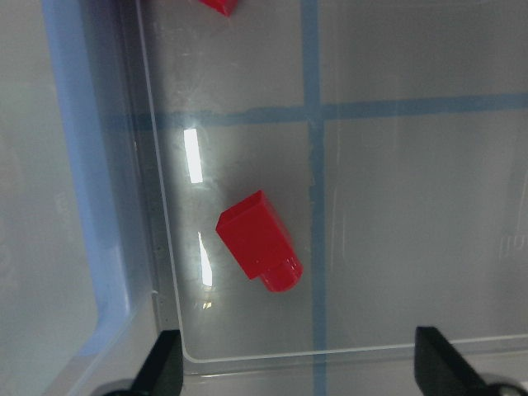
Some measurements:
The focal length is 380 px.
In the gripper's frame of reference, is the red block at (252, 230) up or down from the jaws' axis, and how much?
35 mm up
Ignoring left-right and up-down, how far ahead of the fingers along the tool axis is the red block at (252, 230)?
54 mm
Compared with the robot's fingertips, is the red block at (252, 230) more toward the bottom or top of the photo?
top
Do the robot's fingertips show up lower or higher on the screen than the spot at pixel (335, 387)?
higher
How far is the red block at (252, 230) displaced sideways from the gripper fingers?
21 mm to the left
